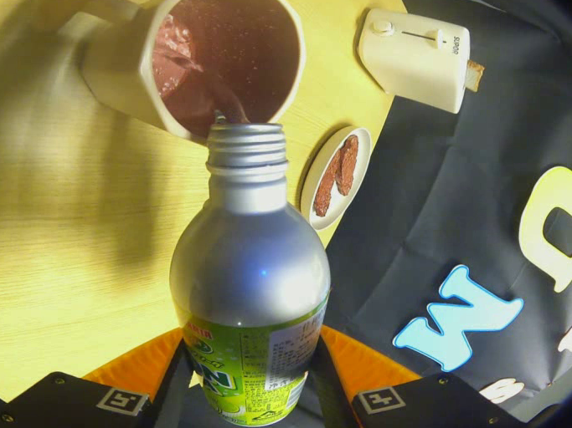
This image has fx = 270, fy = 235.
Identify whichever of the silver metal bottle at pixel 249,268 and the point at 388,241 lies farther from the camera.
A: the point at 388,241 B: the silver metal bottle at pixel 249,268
A
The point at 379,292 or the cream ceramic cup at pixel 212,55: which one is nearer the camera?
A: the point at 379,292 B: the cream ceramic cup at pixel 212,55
B
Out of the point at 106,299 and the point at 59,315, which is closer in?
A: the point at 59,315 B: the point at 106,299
A
